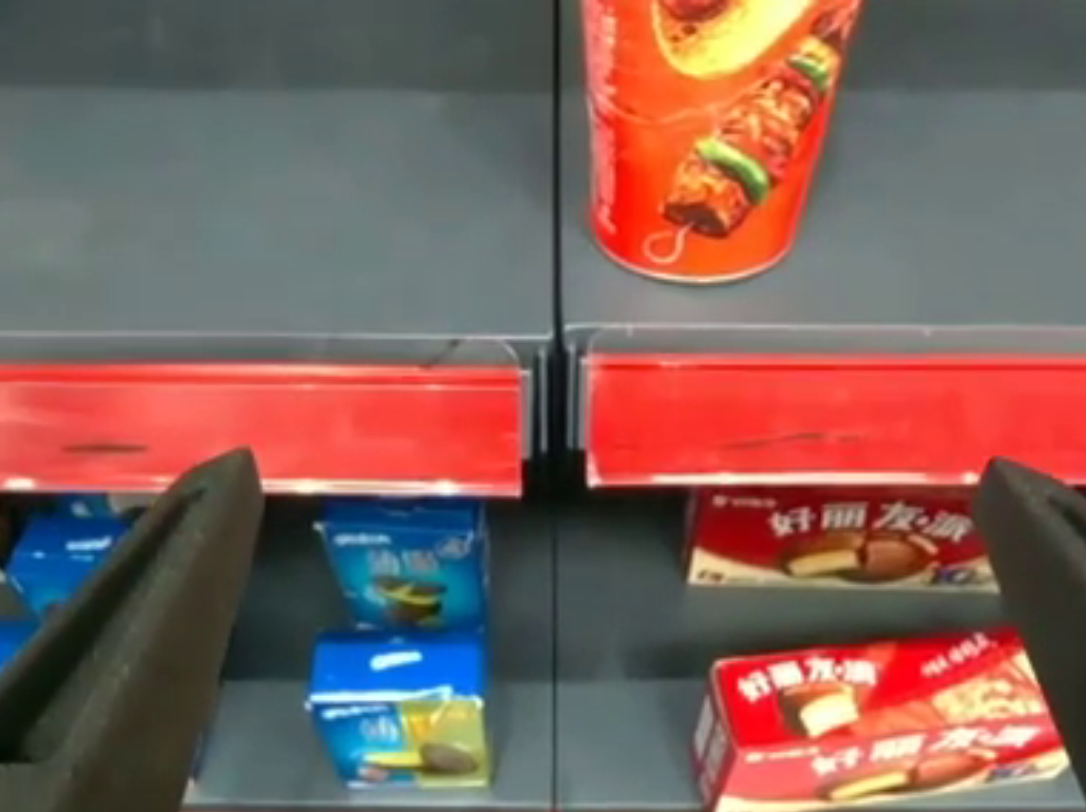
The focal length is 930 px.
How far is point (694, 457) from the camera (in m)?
0.298
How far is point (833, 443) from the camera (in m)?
0.301
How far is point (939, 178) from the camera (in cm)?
33.3
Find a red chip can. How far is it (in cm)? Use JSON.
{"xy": [719, 129], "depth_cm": 25.6}
